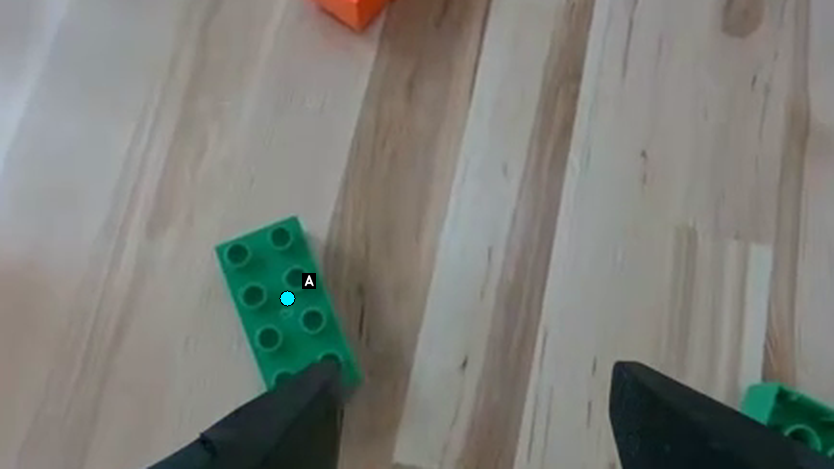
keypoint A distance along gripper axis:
4.2in
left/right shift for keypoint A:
2.4in left
